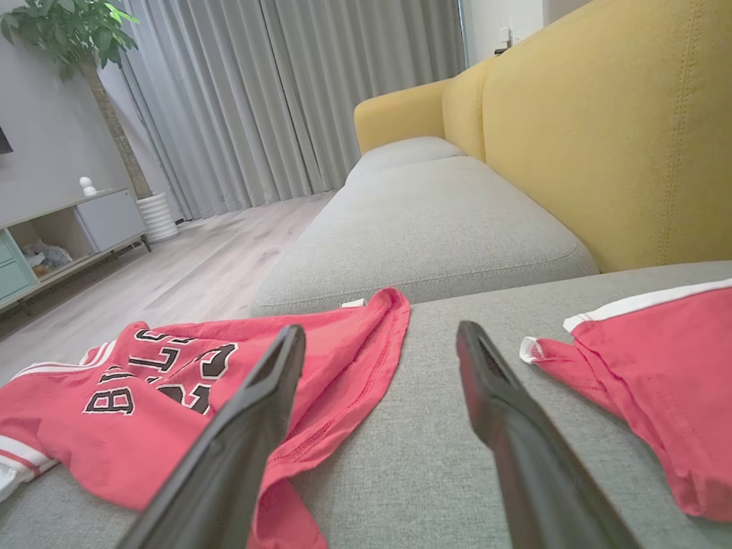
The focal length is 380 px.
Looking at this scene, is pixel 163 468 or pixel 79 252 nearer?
pixel 163 468

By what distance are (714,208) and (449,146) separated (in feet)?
4.975

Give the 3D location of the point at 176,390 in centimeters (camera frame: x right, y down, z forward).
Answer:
(-16.1, 9.9, 31.6)

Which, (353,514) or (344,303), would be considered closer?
(353,514)

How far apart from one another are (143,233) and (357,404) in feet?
10.182

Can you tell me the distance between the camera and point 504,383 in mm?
83

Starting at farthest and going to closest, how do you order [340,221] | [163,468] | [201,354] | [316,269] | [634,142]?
[340,221], [316,269], [634,142], [201,354], [163,468]

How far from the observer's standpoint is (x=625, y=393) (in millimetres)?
190

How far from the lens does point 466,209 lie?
72.1 centimetres

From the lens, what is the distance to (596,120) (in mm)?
579

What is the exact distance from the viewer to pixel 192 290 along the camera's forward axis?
5.977 feet

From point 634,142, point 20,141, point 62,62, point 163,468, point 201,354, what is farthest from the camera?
point 62,62

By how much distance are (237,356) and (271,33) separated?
364.9 cm

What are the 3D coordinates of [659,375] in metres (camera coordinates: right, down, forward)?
(0.156, 0.053, 0.188)

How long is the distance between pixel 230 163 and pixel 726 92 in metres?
3.756

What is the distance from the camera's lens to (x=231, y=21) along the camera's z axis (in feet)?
10.632

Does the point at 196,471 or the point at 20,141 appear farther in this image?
the point at 20,141

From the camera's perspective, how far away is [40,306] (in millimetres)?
2188

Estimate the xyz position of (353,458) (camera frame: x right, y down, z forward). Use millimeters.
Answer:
(-7, 108, 213)

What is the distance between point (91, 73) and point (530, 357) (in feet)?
11.933

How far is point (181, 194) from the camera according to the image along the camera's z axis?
3783 mm

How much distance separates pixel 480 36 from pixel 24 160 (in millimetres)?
3012

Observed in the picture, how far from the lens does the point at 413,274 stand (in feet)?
1.841
